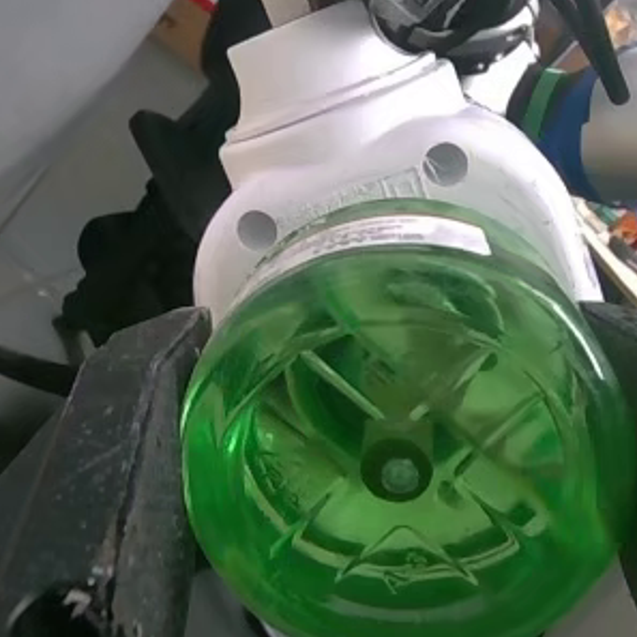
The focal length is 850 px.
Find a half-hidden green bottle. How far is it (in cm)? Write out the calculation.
Pixel: (408, 451)
Opposite edges: (201, 544), (594, 341)
Span in the image = √((594 - 201)² + (544 - 341)²) = 442 px
Real span ≈ 4.3 cm
Distance = focal length · real span / span in the image = 850 · 4.3 / 442 = 8.3 cm
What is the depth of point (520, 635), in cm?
8.4
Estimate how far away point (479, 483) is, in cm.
8.4
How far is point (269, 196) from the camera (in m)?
0.133
